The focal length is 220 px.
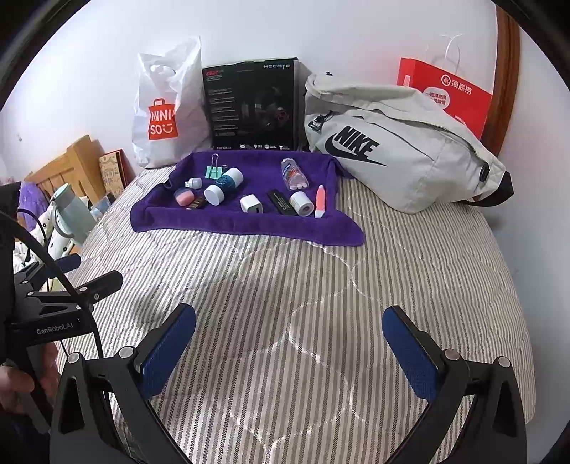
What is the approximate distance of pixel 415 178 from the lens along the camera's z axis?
291mm

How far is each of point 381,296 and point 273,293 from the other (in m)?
0.134

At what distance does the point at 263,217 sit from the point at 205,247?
99 millimetres

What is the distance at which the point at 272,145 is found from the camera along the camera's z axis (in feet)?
1.583

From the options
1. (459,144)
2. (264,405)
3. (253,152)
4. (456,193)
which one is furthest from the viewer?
(253,152)

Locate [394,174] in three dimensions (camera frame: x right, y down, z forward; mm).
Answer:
(169, -111, 315)

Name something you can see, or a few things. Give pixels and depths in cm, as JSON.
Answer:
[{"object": "black bar", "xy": [281, 202], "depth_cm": 34.6}, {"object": "white roll", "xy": [301, 203], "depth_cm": 32.3}, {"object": "white charger", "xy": [250, 204], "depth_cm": 32.3}, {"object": "purple towel", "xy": [249, 223], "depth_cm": 30.5}, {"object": "pink tube", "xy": [320, 201], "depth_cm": 34.7}]

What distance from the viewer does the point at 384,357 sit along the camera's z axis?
0.655ft

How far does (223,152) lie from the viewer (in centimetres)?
43.9

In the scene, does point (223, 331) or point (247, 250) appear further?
point (247, 250)

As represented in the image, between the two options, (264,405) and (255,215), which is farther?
(255,215)

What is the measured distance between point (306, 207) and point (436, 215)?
260 millimetres

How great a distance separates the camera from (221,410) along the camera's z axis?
0.537 ft

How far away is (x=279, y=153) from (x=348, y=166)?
0.469 ft

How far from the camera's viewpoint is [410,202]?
0.329 m

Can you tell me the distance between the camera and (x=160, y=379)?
65mm

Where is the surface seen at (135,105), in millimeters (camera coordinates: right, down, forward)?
(-398, -354, 374)

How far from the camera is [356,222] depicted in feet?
1.106
